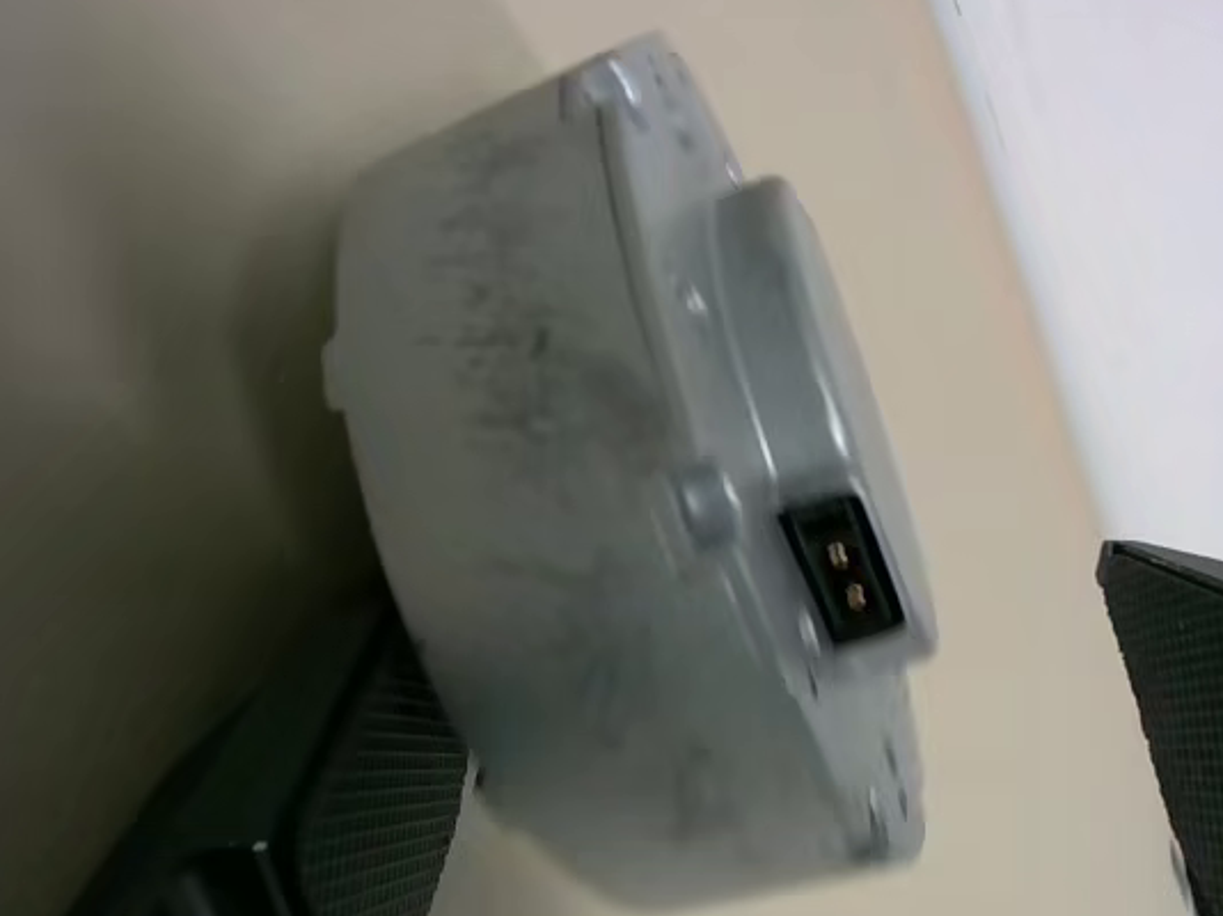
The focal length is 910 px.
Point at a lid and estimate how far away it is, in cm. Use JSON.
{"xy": [610, 495], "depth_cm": 6.3}
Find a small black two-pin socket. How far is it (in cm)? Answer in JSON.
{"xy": [846, 582], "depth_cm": 7.7}
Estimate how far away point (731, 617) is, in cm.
7.2
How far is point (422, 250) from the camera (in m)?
0.07
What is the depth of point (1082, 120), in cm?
41.9
